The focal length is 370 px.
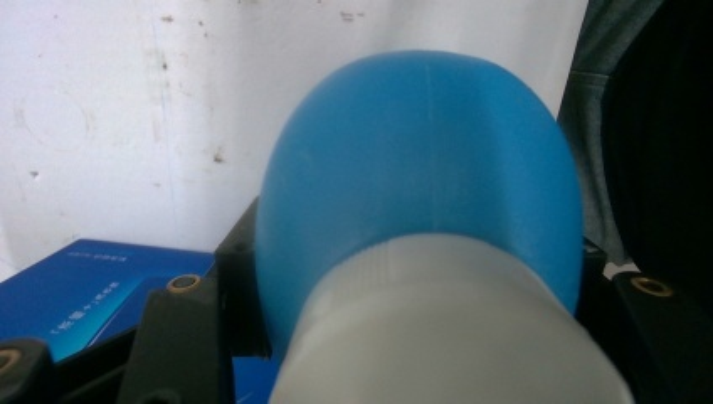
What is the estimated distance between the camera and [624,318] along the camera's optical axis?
0.077 metres

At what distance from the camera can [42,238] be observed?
0.318 m

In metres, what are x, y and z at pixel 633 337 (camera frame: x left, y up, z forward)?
(-0.055, -0.027, 0.073)

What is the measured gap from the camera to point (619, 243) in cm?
38.7

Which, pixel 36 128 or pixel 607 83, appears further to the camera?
pixel 607 83

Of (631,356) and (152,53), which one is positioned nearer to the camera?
(631,356)

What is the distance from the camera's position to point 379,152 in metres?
0.081

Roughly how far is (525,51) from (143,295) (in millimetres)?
318

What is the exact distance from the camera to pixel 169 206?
0.304 meters

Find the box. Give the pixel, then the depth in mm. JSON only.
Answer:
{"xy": [84, 292], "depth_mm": 249}

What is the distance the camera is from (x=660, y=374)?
0.207ft

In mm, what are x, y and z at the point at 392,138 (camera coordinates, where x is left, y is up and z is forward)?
(-8, 14, 81)

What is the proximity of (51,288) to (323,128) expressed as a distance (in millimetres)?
272

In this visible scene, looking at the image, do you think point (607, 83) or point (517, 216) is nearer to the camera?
point (517, 216)

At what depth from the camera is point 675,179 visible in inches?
12.78

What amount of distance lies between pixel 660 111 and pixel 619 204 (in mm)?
93

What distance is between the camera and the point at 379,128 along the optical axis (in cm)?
8.2

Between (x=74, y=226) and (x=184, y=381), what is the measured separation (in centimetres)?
33.2
